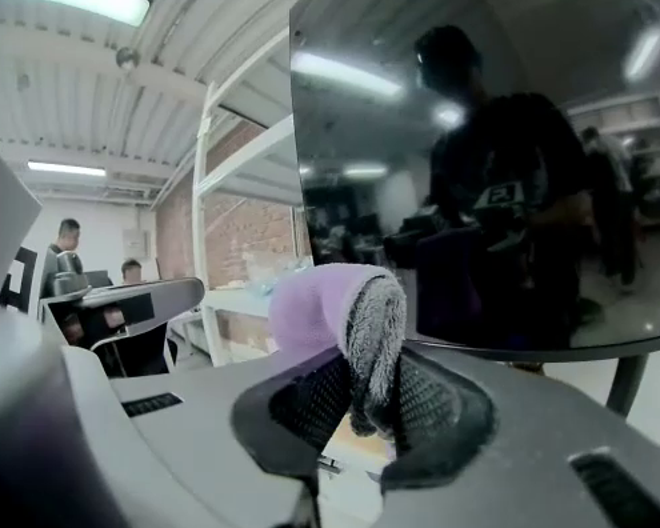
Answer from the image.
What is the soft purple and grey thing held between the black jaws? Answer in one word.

Cloth

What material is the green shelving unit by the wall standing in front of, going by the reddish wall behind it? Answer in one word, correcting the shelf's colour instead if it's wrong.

White

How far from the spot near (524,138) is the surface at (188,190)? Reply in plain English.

Roughly 133.4in.

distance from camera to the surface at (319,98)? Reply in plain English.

Roughly 9.6in from the viewpoint.

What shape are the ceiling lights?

Long and rectangular

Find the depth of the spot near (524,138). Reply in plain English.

3.8in or so.

